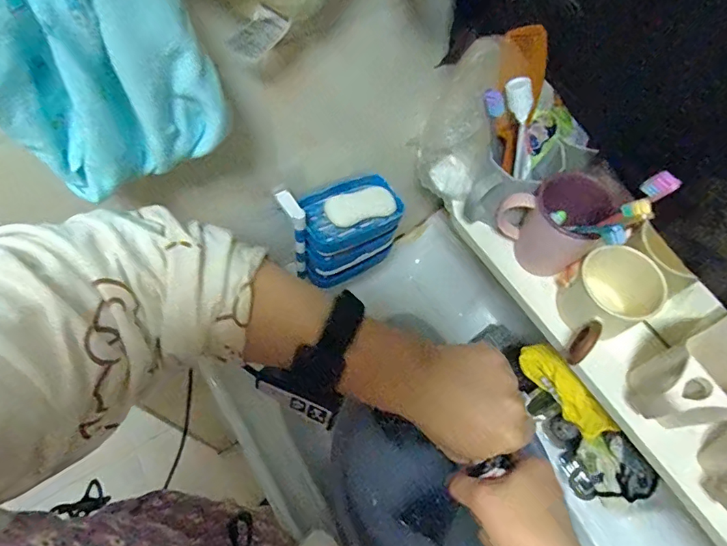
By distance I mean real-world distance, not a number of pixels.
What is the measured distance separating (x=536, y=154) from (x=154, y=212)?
421 mm

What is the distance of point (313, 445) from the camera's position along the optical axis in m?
0.674

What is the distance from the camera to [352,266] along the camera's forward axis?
0.616 meters

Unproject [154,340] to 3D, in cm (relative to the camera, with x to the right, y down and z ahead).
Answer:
(-12.6, 4.1, 28.0)

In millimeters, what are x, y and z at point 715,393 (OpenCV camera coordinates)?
(300, 102, 395)

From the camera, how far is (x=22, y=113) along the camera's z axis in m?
0.255

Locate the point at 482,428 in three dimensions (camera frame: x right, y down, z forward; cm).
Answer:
(8.5, 11.2, 33.4)

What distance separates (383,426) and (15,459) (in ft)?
1.730

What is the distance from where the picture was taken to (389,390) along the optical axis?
33.6 centimetres

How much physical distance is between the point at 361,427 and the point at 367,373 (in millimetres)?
382

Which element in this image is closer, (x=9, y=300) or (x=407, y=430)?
(x=9, y=300)

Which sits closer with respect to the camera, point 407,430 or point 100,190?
point 100,190

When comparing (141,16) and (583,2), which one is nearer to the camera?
(141,16)

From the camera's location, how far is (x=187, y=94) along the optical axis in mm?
295

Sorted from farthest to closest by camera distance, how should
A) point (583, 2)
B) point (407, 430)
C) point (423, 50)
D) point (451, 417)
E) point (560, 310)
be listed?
point (407, 430)
point (560, 310)
point (423, 50)
point (583, 2)
point (451, 417)

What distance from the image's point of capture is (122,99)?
0.280m

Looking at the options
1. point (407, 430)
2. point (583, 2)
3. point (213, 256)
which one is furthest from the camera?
point (407, 430)

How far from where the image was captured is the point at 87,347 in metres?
0.239

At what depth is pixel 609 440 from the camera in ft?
1.960

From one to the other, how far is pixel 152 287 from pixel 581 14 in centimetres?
43.8

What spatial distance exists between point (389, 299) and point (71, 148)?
23.31 inches

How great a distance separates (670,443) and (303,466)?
1.511 ft

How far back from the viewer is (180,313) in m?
0.284
